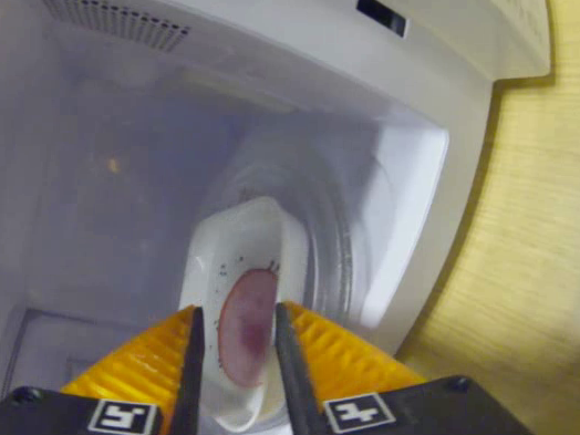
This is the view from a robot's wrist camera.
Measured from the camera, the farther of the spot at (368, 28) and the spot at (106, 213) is the spot at (106, 213).
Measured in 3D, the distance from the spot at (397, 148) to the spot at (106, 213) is 33 cm.
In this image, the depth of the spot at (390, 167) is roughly 17 cm.
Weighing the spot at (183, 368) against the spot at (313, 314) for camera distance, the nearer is the spot at (183, 368).
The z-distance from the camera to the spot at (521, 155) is 15 cm.
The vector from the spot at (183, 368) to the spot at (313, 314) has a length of 6 cm.
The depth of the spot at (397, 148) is 17 cm.
